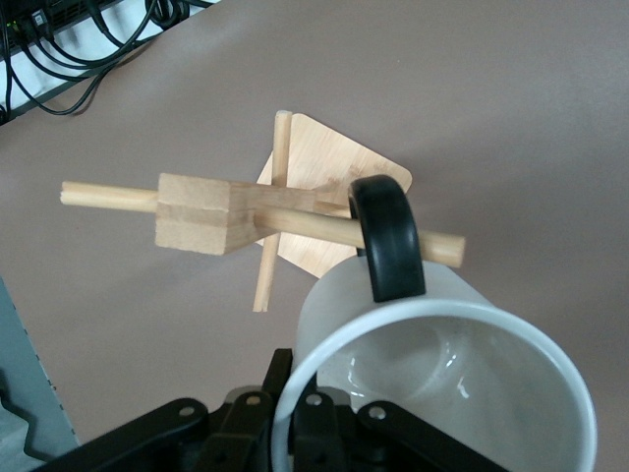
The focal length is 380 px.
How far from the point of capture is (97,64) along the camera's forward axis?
18.31 inches

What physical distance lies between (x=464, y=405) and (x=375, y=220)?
0.407 feet

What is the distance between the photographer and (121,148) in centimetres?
48.7

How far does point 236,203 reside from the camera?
13.1 cm

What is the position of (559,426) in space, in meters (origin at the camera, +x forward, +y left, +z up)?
(0.133, -0.085, -0.066)

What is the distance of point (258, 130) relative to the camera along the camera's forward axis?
0.460 metres

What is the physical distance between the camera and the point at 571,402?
4.89 inches

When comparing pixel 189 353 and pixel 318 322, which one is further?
pixel 189 353

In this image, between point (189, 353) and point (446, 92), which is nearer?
point (446, 92)

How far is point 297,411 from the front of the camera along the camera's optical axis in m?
0.113

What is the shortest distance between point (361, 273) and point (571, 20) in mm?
435

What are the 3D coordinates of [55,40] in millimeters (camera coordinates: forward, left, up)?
(484, 336, 255)

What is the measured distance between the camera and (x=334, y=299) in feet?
0.455

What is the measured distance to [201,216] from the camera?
127 mm

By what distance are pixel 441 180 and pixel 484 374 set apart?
29.7 cm

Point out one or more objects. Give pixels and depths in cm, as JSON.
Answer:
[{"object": "peg", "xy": [324, 226], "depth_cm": 14.2}]

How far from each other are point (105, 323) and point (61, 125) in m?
0.269

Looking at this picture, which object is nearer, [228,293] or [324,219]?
[324,219]
